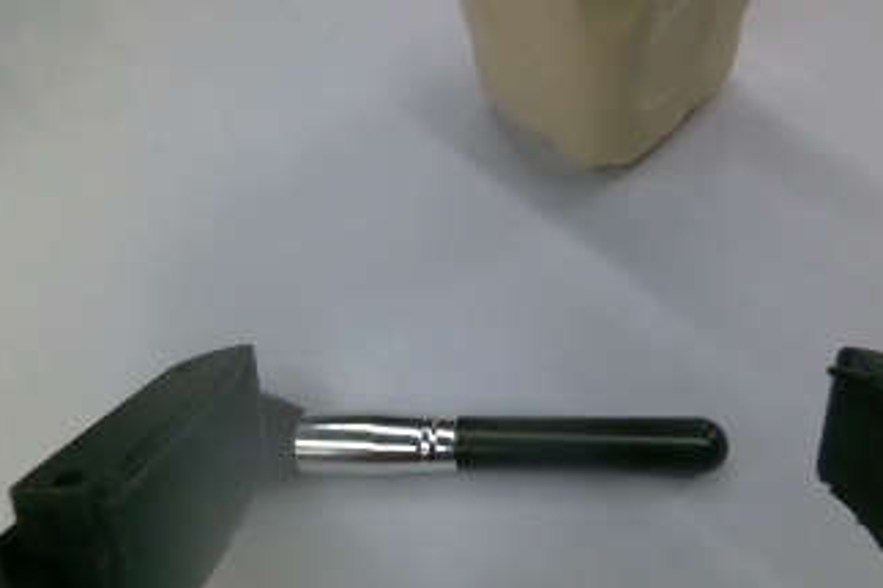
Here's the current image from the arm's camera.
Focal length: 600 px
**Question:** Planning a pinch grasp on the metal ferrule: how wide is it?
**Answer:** 0.7in

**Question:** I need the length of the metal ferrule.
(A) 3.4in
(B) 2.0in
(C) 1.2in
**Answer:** (B)

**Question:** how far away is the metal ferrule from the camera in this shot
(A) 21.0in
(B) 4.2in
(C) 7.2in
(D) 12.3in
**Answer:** (C)

